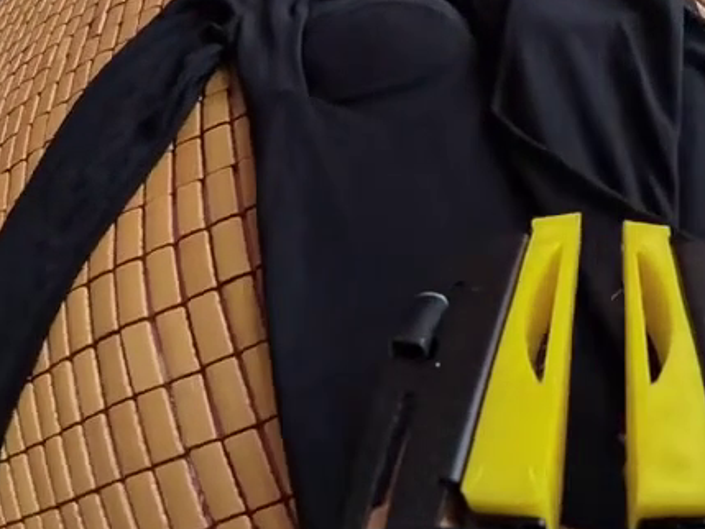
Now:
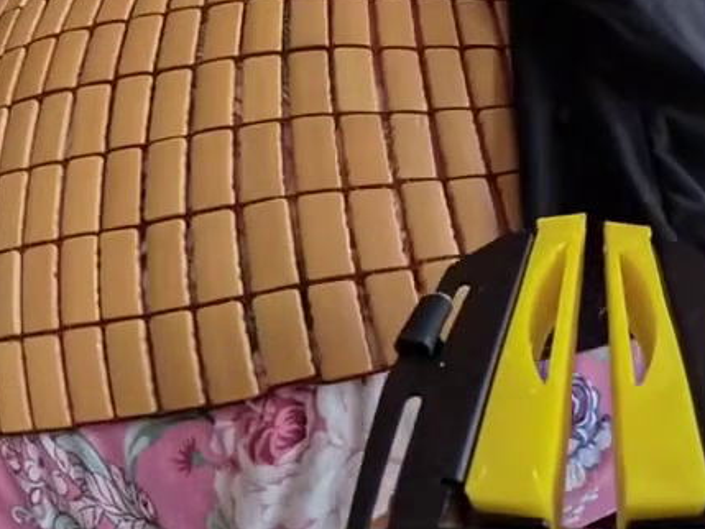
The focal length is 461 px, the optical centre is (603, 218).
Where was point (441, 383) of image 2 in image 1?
on the gripper
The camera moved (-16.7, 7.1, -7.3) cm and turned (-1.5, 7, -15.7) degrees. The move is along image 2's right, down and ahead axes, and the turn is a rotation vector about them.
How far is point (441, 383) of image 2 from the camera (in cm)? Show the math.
Same point in image 1: it moves with the camera, so can't triangulate
Depth: about 7.6 cm
